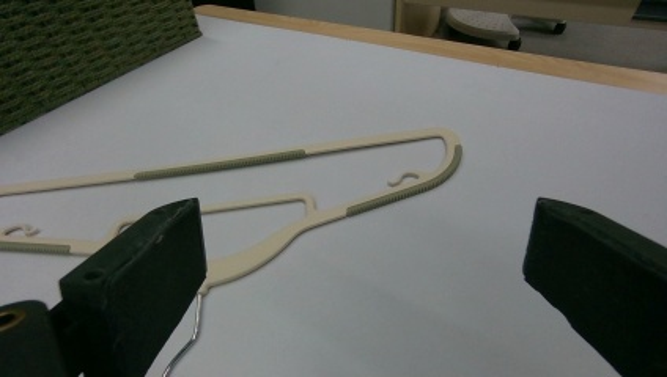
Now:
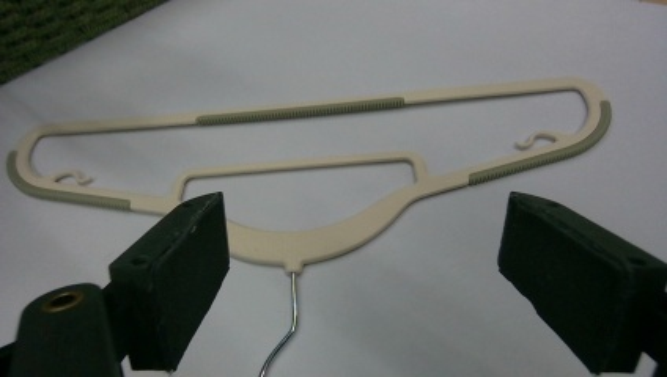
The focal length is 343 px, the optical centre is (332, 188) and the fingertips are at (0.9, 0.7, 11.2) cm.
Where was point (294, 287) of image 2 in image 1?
[199, 306]
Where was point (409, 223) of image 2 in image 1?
[298, 250]
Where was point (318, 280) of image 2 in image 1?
[220, 299]
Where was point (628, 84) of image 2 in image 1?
[478, 130]
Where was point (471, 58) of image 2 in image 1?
[363, 115]
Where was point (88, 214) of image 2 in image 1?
[33, 260]
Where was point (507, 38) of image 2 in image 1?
[394, 97]
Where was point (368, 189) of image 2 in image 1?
[268, 224]
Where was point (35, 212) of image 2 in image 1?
out of view
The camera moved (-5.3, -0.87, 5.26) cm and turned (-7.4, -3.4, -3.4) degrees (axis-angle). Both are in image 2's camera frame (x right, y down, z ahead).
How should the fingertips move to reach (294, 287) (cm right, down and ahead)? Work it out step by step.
In image 1: (199, 306)
Lens distortion: small
Without the rotation = (199, 306) rotated by (7.4, 3.4, 3.4) degrees = (221, 249)
Disparity in x = 221 − 294 = -73 px
Pixels from centre = 221 − 332 = -111 px
Depth = (focal length × move right − pixels from centre × move ahead) ÷ disparity = (343 × (-5.3) − (-111) × 5.26) ÷ (-73) = (-1817.9 − (-583.86)) ÷ (-73) = -1234.04 ÷ (-73) = 16.9 cm
Right of the camera = (x − centre x) × depth ÷ focal length = (294 − 332) × 16.9 ÷ 343 = -1.9 cm
Down from the camera = (y − centre y) × depth ÷ focal length = (287 − 188) × 16.9 ÷ 343 = 4.9 cm
Offset = (right, down, depth) − fingertips = (-1.9, 4.9, 16.9) − (0.9, 0.7, 11.2) = (-2.8, 4.2, 5.7) cm
Would closing now pinch that exact spot? no
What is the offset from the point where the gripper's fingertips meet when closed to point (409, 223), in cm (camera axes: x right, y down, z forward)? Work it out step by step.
In image 1: (298, 250)
Lens distortion: small
Without the rotation = (298, 250) rotated by (7.4, 3.4, 3.4) degrees = (317, 203)
Disparity in x = 317 − 409 = -92 px
Pixels from centre = 317 − 332 = -15 px
Depth = (focal length × move right − pixels from centre × move ahead) ÷ disparity = (343 × (-5.3) − (-15) × 5.26) ÷ (-92) = (-1817.9 − (-78.9)) ÷ (-92) = -1739 ÷ (-92) = 18.9 cm
Right of the camera = (x − centre x) × depth ÷ focal length = (409 − 332) × 18.9 ÷ 343 = 4.2 cm
Down from the camera = (y − centre y) × depth ÷ focal length = (223 − 188) × 18.9 ÷ 343 = 1.9 cm
Offset = (right, down, depth) − fingertips = (4.2, 1.9, 18.9) − (0.9, 0.7, 11.2) = (3.3, 1.2, 7.7) cm
Would closing now pinch that exact spot? no
